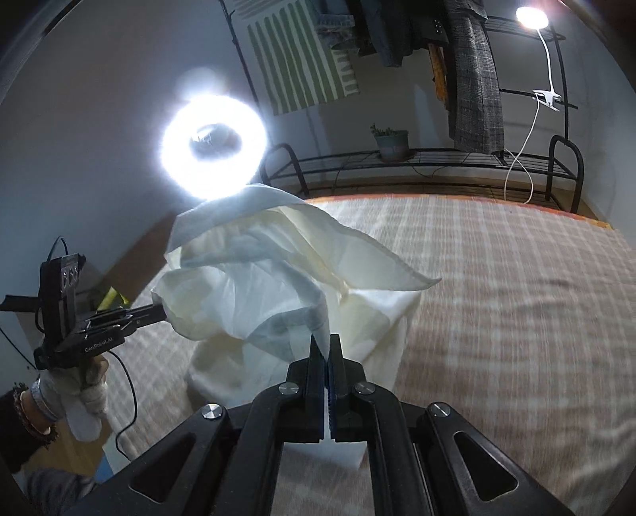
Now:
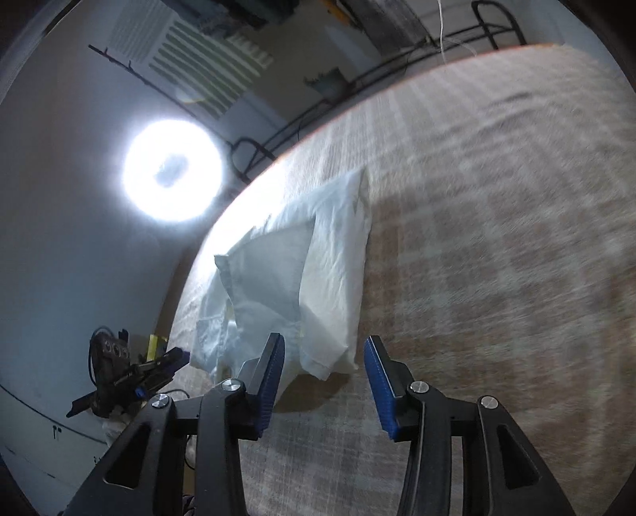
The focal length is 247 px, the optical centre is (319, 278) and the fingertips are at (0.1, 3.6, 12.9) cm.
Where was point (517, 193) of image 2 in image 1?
[521, 379]
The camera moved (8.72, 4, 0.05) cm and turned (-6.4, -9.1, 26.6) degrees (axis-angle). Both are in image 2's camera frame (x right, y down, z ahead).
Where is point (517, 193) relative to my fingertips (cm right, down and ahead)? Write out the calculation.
Match in image 1: (521, 379)
Lens distortion: too large to triangulate
Depth by eye ≈ 12.6 cm
Right of the camera ≈ 14.2 cm
Down from the camera ≈ -6.1 cm
From the fingertips = (right, down, depth) - fingertips = (14.2, -6.1, 12.6) - (0.1, 3.6, 12.9) = (14.1, -9.7, -0.3) cm
Is that point where the fingertips would close? no
